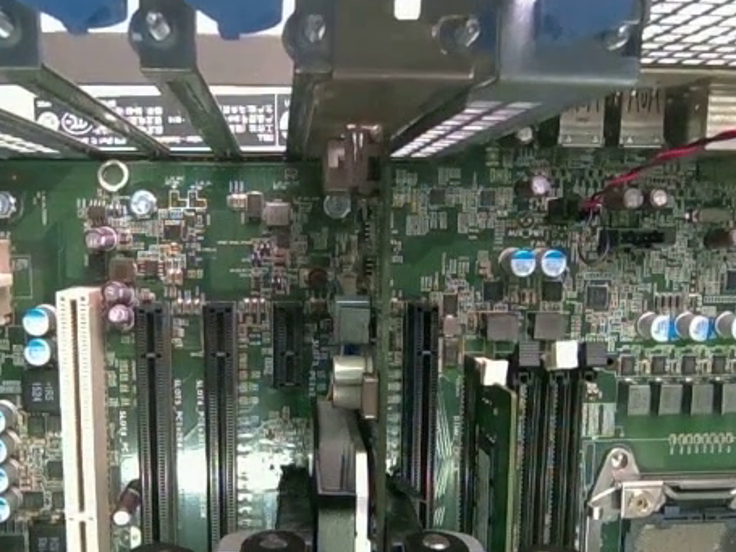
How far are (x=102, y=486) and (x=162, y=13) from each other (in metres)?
0.153

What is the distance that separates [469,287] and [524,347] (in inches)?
1.01

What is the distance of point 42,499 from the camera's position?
7.37 inches

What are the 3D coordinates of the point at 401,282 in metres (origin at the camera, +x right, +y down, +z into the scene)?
(0.010, 0.002, 0.200)

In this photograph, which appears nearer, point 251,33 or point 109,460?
point 251,33

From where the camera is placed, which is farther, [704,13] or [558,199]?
[558,199]

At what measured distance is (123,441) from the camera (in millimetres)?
190

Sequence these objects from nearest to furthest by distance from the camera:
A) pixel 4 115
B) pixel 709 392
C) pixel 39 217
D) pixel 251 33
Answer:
pixel 251 33 < pixel 4 115 < pixel 39 217 < pixel 709 392

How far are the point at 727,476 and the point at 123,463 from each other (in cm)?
19.6

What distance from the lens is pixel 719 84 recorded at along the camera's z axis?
0.177 metres

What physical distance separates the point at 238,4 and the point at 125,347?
0.451 feet

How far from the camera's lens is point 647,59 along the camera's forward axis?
0.529 ft

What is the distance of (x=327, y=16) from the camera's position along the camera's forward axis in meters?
0.084

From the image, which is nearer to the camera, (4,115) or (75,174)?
(4,115)

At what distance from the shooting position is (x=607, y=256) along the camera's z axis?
207 mm

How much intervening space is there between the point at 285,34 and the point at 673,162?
0.161m

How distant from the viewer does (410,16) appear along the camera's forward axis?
0.086 metres

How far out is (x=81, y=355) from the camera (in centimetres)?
17.7

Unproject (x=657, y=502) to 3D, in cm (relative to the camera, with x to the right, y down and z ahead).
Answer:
(9.4, 7.4, 21.4)

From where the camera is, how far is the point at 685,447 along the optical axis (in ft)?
0.708

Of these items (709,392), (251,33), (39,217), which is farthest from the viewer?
(709,392)

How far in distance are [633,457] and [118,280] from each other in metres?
0.173

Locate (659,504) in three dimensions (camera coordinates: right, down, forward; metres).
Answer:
(0.095, 0.075, 0.214)
